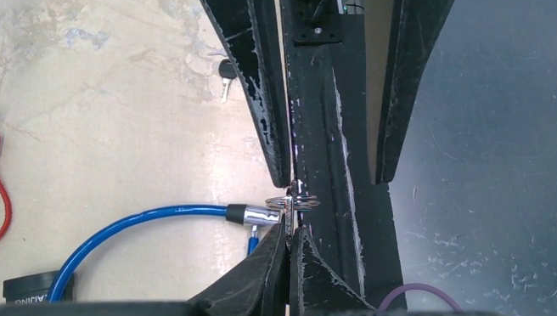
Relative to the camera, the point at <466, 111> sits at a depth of 18.9 inches.
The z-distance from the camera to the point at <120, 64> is 19.8 inches.
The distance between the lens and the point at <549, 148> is 18.2 inches.
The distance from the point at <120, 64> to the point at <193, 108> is 4.6 inches.
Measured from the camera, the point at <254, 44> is 3.5 inches away.
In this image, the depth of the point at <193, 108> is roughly 18.9 inches.
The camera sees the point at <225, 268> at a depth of 16.0 inches.
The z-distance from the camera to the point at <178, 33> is 20.7 inches.
